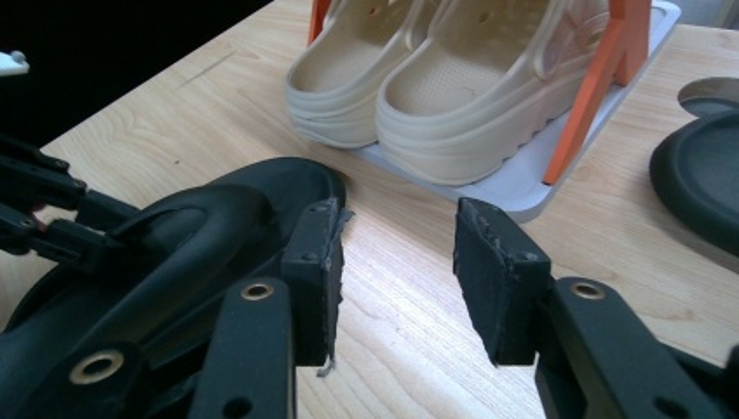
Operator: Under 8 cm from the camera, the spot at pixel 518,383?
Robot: no
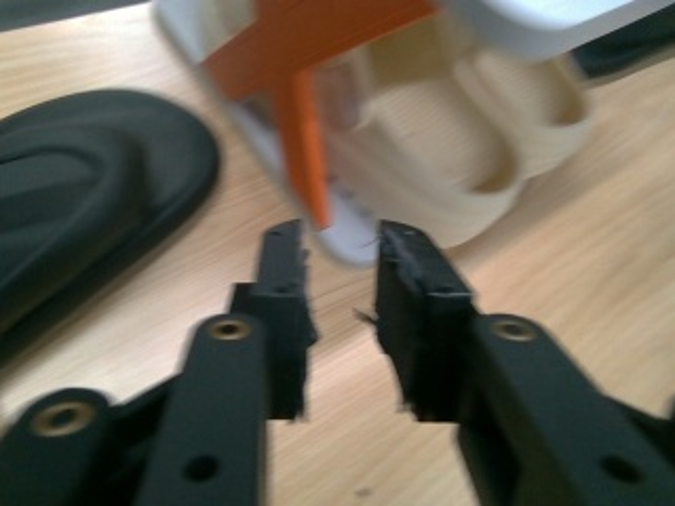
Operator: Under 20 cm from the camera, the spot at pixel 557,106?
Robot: no
